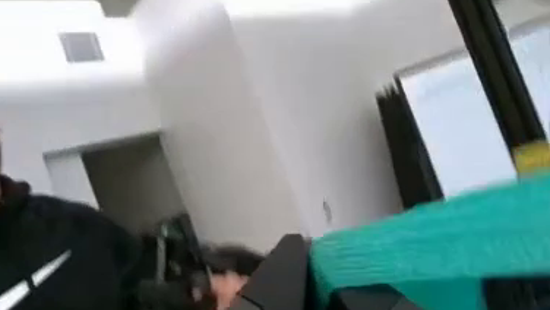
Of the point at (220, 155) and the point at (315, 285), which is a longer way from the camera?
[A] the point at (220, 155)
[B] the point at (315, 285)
A
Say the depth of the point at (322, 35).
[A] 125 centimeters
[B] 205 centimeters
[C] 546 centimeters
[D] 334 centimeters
D
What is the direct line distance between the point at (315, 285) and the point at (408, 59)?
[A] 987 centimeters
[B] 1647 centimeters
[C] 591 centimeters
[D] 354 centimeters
D
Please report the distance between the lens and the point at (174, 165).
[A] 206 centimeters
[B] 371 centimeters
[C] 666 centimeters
B
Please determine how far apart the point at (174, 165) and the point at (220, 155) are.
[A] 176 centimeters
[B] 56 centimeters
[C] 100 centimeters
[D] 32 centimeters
B
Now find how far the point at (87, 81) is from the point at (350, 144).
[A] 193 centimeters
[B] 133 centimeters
A
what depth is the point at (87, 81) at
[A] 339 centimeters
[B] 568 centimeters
A
